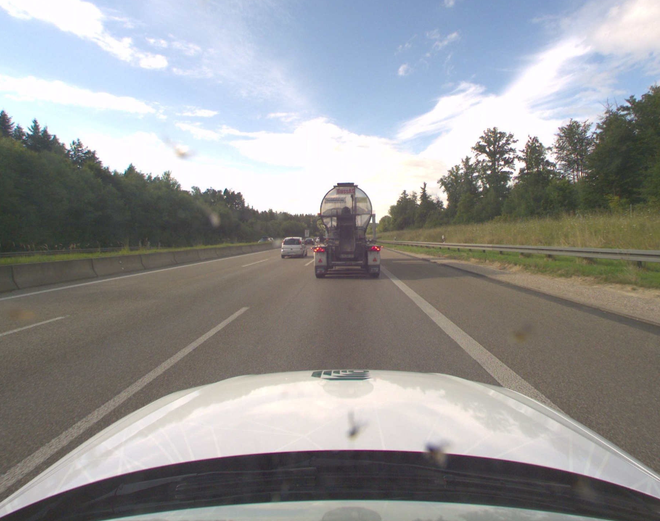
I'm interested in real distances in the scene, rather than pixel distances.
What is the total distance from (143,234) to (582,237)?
2263 inches

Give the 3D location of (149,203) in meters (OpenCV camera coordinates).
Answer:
(-29.19, -9.19, 56.92)

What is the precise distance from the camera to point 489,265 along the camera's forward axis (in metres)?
16.7

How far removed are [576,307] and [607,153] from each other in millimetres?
52773

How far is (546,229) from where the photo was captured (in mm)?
19928

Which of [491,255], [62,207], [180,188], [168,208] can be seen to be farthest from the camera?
[180,188]

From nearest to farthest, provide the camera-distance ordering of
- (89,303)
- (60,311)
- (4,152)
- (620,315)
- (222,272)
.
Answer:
(620,315) < (60,311) < (89,303) < (222,272) < (4,152)

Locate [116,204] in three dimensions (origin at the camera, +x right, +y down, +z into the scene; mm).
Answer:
(-28350, -7435, 46871)

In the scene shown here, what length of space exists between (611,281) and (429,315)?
6.28 m

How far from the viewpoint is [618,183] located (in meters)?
42.9

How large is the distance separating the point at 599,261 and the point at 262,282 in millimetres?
11350

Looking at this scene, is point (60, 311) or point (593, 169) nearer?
point (60, 311)

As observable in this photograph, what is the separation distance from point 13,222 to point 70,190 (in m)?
9.95

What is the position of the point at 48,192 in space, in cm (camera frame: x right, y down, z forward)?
(-3053, -735, 3829)

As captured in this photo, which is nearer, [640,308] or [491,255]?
[640,308]

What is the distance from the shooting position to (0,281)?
11.0 meters

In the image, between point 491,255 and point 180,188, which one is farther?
point 180,188

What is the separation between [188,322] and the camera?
661cm

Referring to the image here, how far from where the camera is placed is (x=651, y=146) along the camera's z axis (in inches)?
1649

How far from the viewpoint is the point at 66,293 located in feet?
34.5

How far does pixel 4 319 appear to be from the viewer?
23.6ft

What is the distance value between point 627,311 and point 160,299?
10.2 metres

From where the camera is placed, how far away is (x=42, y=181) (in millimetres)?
41800
